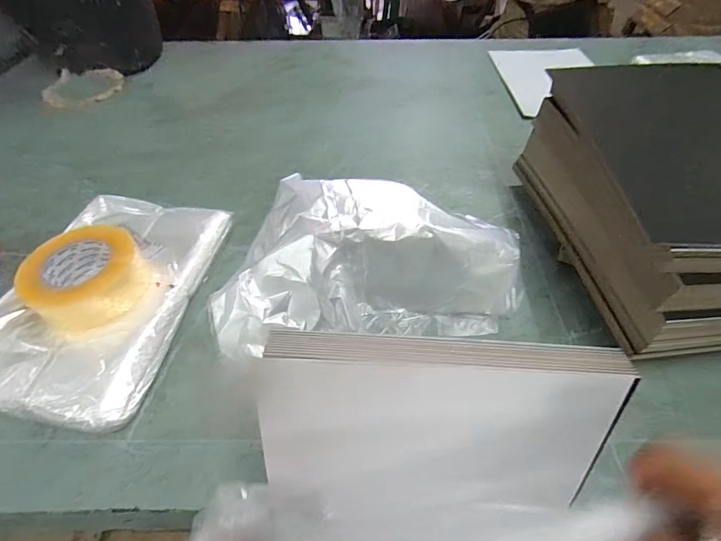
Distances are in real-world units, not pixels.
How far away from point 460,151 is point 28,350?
2.478 feet

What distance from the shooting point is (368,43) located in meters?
1.238

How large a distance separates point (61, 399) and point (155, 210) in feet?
1.008

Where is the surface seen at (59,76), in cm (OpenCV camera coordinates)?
(-79.7, -51.3, 102.6)

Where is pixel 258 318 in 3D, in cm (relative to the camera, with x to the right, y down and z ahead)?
(-12.4, 5.8, 47.2)

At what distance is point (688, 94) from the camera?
0.553 m

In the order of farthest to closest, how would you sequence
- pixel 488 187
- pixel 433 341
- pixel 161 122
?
pixel 161 122 > pixel 488 187 > pixel 433 341

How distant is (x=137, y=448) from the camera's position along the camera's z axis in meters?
0.412

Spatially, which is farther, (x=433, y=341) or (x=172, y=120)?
(x=172, y=120)

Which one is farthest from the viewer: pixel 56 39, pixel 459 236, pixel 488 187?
pixel 56 39

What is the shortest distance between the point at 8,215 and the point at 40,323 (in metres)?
0.320

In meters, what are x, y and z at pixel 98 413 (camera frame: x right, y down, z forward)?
(-0.278, 0.152, 0.411)

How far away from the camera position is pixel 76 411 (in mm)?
410

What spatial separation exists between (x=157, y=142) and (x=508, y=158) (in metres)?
0.721

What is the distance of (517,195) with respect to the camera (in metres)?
0.674

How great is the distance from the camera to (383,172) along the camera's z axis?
74.8 cm

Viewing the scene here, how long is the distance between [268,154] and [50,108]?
596mm

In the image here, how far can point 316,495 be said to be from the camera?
0.320 m

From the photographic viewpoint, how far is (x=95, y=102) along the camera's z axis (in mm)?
951

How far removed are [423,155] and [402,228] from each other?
0.392 metres

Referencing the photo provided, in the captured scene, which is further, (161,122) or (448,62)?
(448,62)

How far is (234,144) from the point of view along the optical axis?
2.640ft
